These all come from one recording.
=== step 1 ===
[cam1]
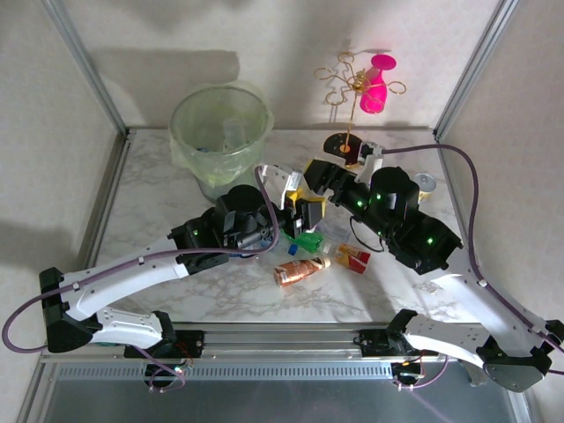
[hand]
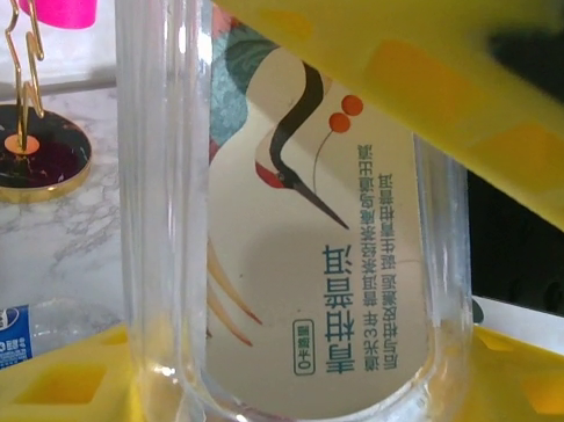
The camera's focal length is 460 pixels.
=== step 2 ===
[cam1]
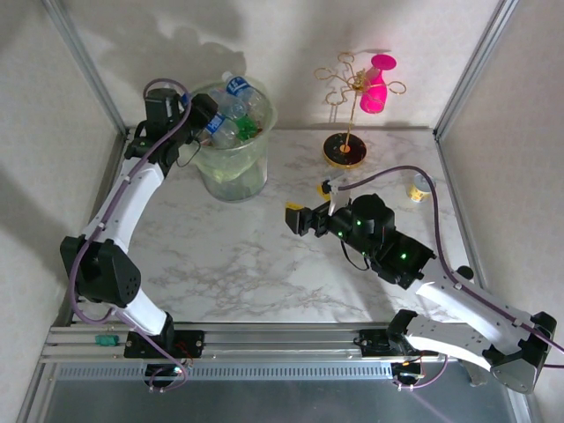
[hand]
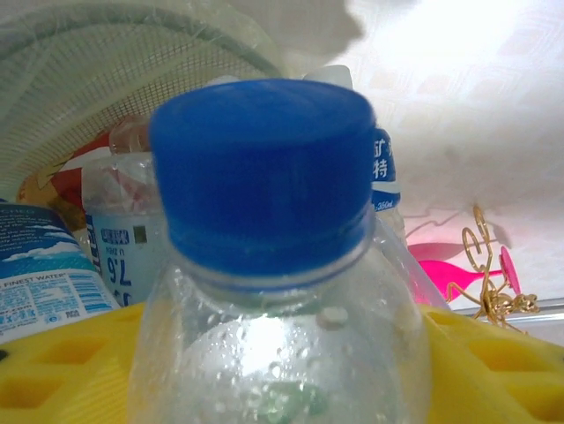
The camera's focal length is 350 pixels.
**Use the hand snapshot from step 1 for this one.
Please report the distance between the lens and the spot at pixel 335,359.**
about 2.8 inches

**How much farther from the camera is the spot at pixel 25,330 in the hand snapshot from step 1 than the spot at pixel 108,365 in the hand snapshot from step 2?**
12.0 inches

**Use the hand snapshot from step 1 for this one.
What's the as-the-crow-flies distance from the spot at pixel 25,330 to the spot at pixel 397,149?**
about 15.1 inches

